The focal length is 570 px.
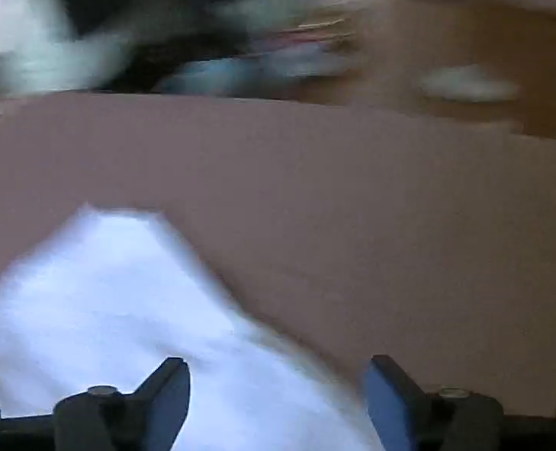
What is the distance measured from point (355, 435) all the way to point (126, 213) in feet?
1.08

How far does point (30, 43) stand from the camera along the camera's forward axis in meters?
1.11

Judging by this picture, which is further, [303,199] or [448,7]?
[448,7]

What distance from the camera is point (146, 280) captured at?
1.496ft

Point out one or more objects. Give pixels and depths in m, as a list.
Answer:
- wooden floor [551, 80]: 1.789 m

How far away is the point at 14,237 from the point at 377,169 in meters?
0.38

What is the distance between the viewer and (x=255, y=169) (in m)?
0.55

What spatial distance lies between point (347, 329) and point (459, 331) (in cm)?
7.5

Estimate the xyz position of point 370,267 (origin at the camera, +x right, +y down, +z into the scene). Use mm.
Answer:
(68, 31, 412)

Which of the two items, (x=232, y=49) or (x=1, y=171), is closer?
(x=1, y=171)

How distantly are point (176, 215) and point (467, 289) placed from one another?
27.4 cm

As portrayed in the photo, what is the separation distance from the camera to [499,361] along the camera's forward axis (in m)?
0.32

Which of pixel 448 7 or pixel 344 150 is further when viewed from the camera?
pixel 448 7

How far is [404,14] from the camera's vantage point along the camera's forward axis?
252.0 cm

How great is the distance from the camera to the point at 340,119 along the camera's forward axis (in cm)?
58.8

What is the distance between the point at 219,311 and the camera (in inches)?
16.18

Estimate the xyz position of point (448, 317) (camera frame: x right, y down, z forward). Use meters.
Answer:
(0.112, 0.060, 0.357)

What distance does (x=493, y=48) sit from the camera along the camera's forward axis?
2.06 meters
